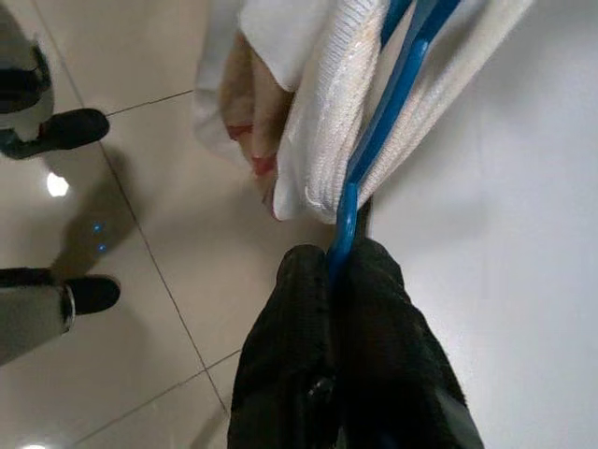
> depth from camera for the spot at pixel column 441, row 210
Use metres. Use a full sentence.
The camera is separated from the spot at pixel column 441, row 210 by 0.133 m.
> Would the spot at pixel column 399, row 155 be farther from the viewpoint than the spot at pixel column 464, row 257? Return a boolean.
False
> Give me the direct distance from the spot at pixel column 119, row 288 to the spot at pixel column 441, row 210. Use metres. Use a full sentence.
The spot at pixel column 119, row 288 and the spot at pixel column 441, row 210 are 0.716 m apart.
> which is deeper the spot at pixel column 355, row 108 or the spot at pixel column 142, row 107
Use a full sentence.
Looking at the spot at pixel column 355, row 108 and the spot at pixel column 142, row 107, the one further back is the spot at pixel column 142, row 107.
> What's the distance to the spot at pixel column 24, row 166 from the camera position (metres)? Use a full sentence.
Measured from the camera, the spot at pixel column 24, row 166 is 0.683 m away.
> I'm wondering how far the spot at pixel column 142, row 107 is from the spot at pixel column 399, row 155. Use metres. Reply in plain English.
Straight-line distance, the spot at pixel column 399, row 155 to the spot at pixel column 142, row 107: 0.782 m.
> Straight-line distance, the spot at pixel column 24, row 166 to the spot at pixel column 355, row 108 (metres)? Use a full sentence.
The straight-line distance between the spot at pixel column 24, row 166 and the spot at pixel column 355, row 108 is 0.784 m.
